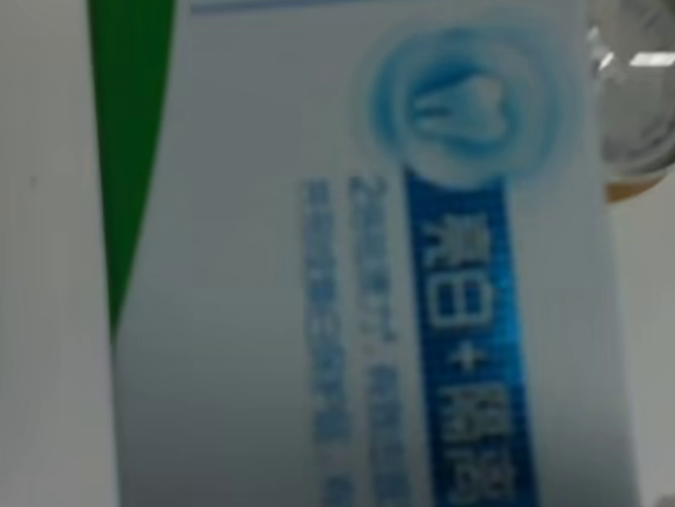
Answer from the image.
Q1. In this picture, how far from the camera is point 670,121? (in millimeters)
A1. It's 273 mm away.

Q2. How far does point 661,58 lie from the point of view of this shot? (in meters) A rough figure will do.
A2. 0.28 m.

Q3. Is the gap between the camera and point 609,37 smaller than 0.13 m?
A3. No.

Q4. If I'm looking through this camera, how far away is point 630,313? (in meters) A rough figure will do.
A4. The camera is 0.36 m from point 630,313.

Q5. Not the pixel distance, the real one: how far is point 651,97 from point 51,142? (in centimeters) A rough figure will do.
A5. Around 18 cm, point to point.

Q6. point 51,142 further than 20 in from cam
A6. No.

